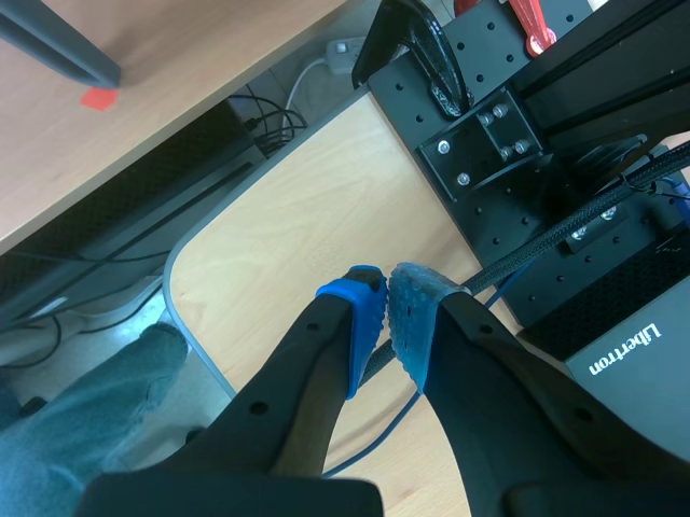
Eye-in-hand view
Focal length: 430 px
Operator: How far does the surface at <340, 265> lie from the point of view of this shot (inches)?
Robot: The surface at <340, 265> appears at a camera distance of 14.1 inches.
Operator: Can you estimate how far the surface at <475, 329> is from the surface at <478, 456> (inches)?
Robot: The Euclidean distance from the surface at <478, 456> to the surface at <475, 329> measures 1.0 inches.
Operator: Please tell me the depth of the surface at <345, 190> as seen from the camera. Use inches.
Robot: The surface at <345, 190> has a depth from the camera of 13.8 inches.
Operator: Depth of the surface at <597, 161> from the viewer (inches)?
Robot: The distance from the camera to the surface at <597, 161> is 11.2 inches.
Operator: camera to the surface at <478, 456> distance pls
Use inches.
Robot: Looking through the camera, the surface at <478, 456> is about 3.4 inches away.
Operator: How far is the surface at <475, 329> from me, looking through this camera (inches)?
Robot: From the viewpoint of this photo, the surface at <475, 329> is 3.6 inches away.
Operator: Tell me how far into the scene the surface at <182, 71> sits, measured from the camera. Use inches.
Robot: Looking through the camera, the surface at <182, 71> is about 13.4 inches away.
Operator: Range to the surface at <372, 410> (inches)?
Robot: The camera is separated from the surface at <372, 410> by 14.9 inches.
